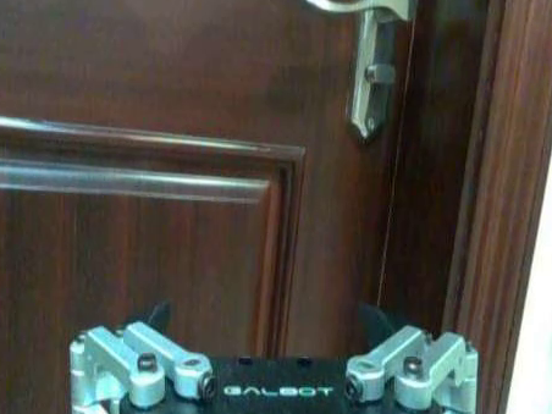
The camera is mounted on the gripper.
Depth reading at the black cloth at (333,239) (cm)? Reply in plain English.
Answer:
I don't see a black cloth.
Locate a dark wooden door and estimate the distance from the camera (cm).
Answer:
(93,67), 33.5 cm
